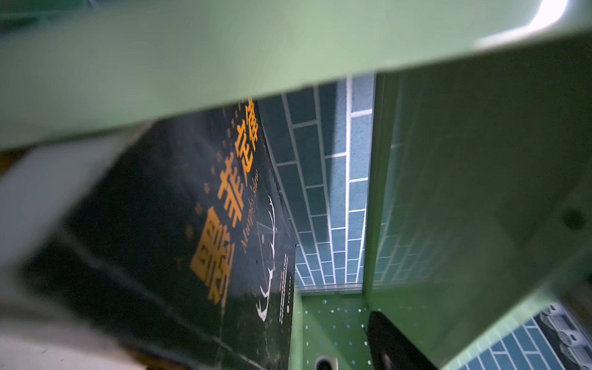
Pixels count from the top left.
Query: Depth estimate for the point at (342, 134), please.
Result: 31.9 centimetres
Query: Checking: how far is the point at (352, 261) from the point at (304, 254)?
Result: 16.5 centimetres
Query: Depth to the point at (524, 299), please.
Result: 6.9 centimetres
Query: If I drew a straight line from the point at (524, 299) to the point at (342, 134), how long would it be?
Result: 28.0 centimetres
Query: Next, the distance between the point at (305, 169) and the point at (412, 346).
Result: 31.8 centimetres
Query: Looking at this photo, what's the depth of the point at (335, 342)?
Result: 43.2 centimetres
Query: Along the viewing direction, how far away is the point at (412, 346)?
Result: 7.1 centimetres
